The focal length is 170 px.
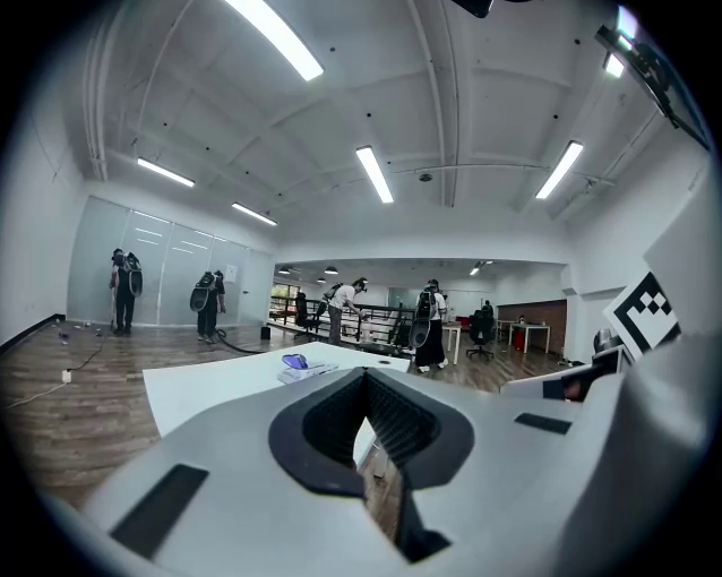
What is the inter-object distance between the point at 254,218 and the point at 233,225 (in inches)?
26.52

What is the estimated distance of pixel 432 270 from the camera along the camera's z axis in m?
4.991

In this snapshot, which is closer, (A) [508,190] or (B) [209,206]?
(A) [508,190]

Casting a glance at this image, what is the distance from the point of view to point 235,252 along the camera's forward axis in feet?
12.814

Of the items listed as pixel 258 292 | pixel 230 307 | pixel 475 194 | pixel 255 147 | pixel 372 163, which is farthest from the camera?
pixel 258 292

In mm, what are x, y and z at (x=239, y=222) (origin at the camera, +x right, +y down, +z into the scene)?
(-3267, -1784, 3864)

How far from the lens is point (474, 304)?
14.774 ft

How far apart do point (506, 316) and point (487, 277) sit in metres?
1.581

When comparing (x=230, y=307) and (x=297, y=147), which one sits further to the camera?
(x=230, y=307)

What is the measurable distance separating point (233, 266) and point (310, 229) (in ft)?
7.637

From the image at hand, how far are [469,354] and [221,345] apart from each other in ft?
16.399

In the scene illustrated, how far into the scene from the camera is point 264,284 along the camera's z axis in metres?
4.770

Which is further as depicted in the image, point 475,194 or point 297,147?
point 475,194

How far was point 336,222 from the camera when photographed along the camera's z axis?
4.244 meters

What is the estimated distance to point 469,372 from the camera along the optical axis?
7.553 ft

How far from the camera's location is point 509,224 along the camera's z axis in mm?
2660

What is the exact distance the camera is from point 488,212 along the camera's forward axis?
112.62 inches

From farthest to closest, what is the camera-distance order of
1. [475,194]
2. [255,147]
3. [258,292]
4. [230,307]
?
[258,292] → [230,307] → [475,194] → [255,147]

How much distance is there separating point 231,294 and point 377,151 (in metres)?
4.640

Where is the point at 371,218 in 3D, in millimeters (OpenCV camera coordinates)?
(253, -1647, 3861)

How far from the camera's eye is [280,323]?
5.048 metres

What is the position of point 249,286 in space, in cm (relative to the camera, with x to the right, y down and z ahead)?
(-314.3, -4.9, 433.0)

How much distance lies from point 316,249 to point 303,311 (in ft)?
5.548
